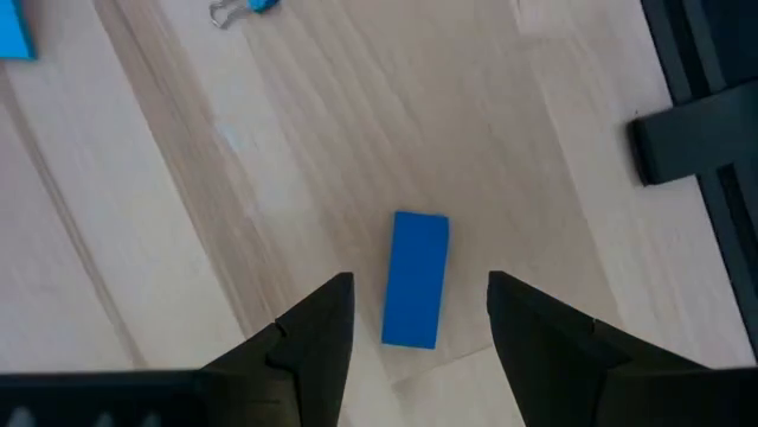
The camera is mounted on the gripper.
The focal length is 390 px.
In the direction the fingers point, how far is the small blue rectangular block at (x=416, y=281) ahead of the jaws, in centimeters? Roughly is fine.
=> About 3 centimetres.
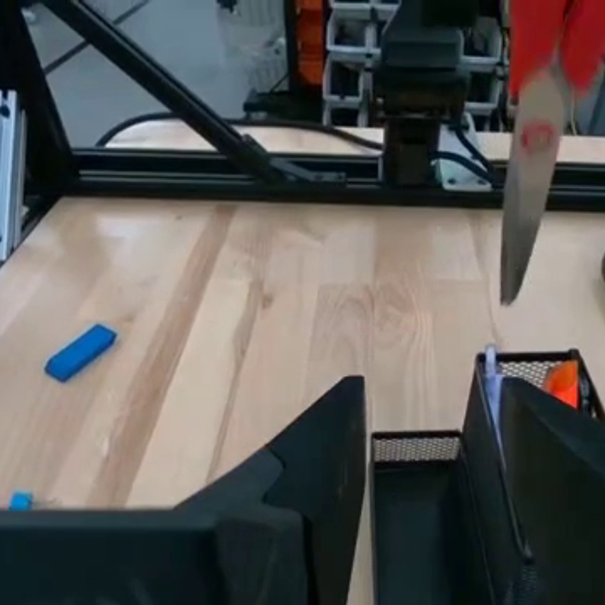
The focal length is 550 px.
In the direction the fingers point, how far is the orange pen at (x=560, y=378) ahead of the jaws, in centimeters? Roughly is fine.
=> About 14 centimetres.
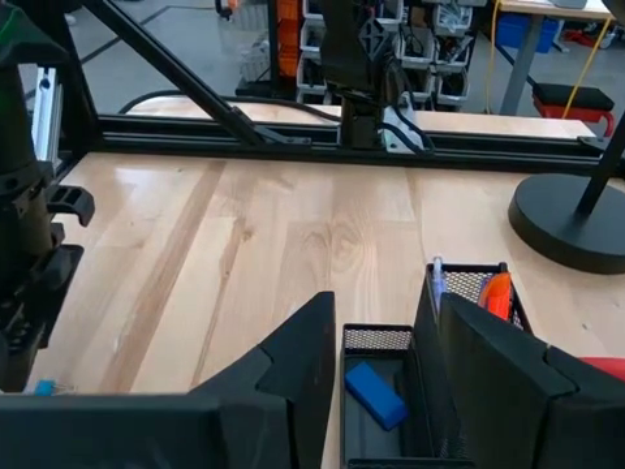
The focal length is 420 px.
In the direction the fingers point, how far is the orange pen at (x=494, y=293) ahead of the jaws, in centimeters? Roughly is fine.
=> About 12 centimetres.
